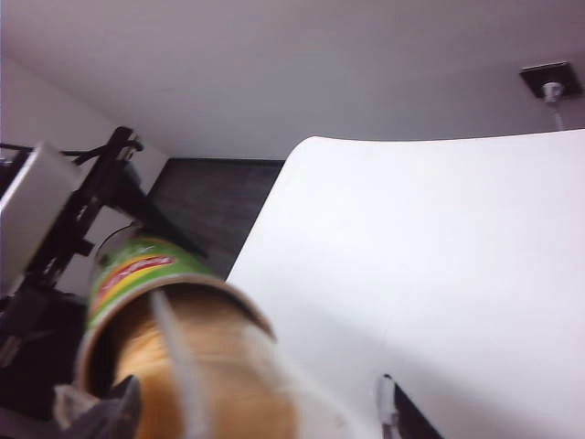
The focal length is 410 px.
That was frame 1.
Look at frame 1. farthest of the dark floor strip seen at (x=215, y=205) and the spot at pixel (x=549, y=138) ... The dark floor strip seen at (x=215, y=205)
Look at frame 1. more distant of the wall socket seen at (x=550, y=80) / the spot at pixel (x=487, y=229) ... The wall socket seen at (x=550, y=80)
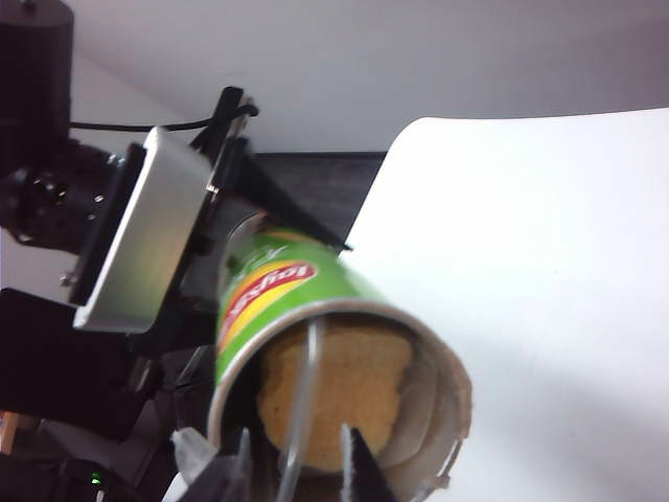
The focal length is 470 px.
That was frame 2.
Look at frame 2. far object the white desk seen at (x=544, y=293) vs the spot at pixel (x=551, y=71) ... The spot at pixel (x=551, y=71)
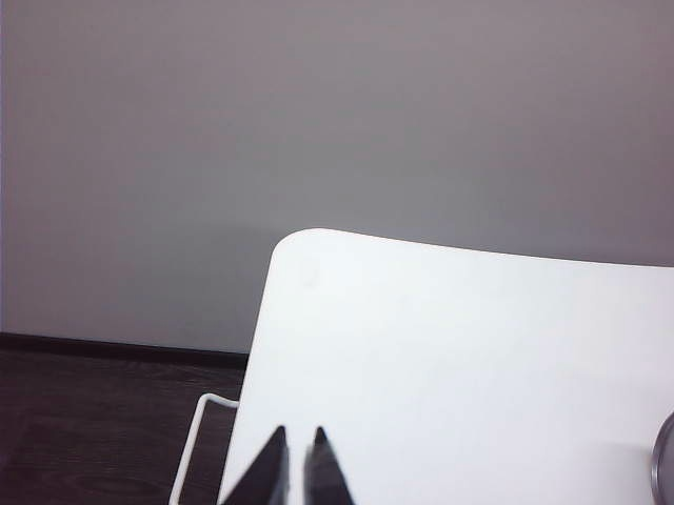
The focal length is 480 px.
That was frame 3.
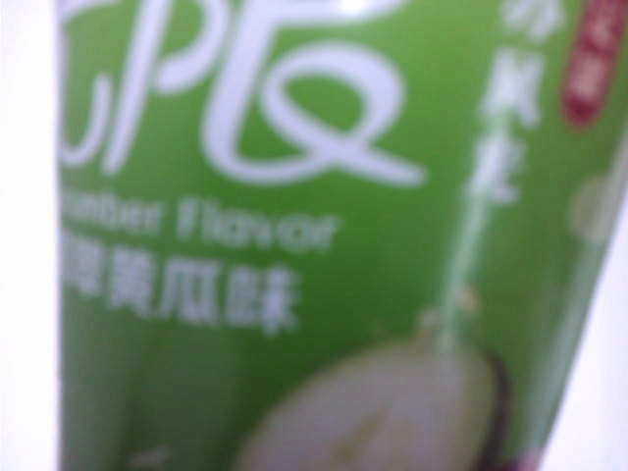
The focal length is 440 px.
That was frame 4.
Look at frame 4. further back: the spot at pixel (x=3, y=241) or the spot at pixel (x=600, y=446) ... The spot at pixel (x=3, y=241)
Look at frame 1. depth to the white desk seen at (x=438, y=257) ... 411 millimeters
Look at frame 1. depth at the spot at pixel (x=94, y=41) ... 1694 millimeters
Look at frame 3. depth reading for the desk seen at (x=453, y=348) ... 385 millimeters
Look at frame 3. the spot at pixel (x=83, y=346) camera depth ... 1232 millimeters
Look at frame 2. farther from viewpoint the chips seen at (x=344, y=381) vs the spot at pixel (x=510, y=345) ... The spot at pixel (x=510, y=345)
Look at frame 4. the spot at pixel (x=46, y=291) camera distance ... 325 millimeters
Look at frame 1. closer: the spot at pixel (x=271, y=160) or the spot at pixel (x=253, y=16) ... The spot at pixel (x=253, y=16)
